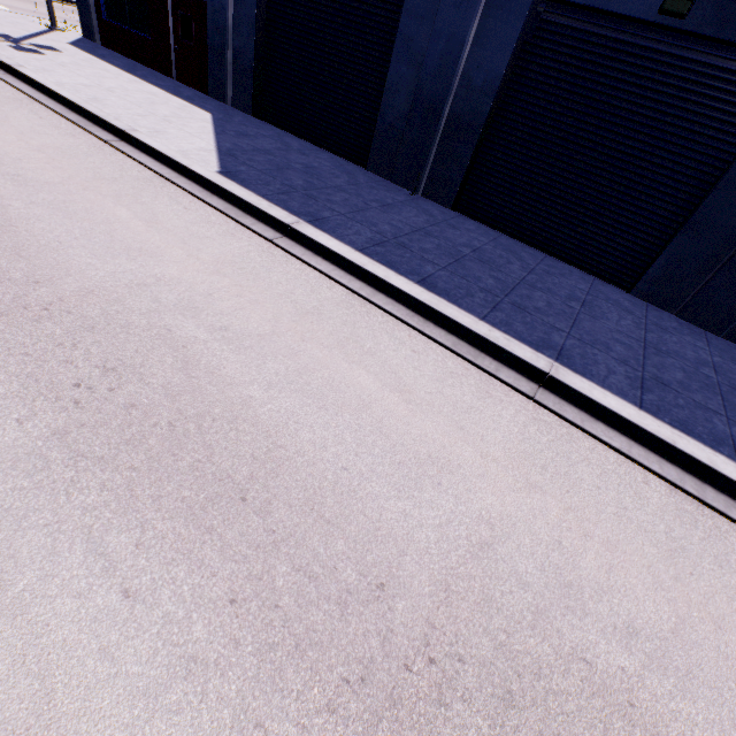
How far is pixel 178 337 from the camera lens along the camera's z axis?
13.9 ft

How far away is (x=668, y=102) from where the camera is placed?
291 inches

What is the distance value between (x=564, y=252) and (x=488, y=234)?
6.75 ft

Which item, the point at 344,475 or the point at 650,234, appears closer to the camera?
the point at 344,475

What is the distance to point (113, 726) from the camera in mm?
1959

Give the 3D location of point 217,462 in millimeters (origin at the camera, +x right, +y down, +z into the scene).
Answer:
(-1310, 828, 3213)

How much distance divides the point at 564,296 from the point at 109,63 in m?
16.9

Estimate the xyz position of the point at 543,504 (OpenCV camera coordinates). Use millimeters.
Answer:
(1804, 1402, 3785)

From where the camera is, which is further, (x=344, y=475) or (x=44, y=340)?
(x=44, y=340)

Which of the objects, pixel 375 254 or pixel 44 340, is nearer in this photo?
pixel 44 340

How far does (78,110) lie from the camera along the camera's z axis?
877cm

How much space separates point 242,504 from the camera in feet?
9.84

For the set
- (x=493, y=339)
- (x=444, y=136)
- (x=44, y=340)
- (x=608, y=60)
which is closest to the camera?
(x=44, y=340)

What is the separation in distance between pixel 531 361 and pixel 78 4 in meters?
22.3

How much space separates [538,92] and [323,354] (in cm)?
849

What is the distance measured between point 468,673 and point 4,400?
4.25m

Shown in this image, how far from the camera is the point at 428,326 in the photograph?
5.68 m

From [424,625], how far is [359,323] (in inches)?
147

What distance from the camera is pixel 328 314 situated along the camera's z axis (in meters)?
5.34

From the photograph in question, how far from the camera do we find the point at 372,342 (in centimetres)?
511

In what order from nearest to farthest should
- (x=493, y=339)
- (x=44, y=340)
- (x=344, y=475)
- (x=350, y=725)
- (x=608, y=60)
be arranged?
1. (x=350, y=725)
2. (x=344, y=475)
3. (x=44, y=340)
4. (x=493, y=339)
5. (x=608, y=60)

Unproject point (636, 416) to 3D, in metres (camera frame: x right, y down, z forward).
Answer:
(3.57, 0.65, 4.89)

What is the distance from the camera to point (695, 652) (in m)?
3.05
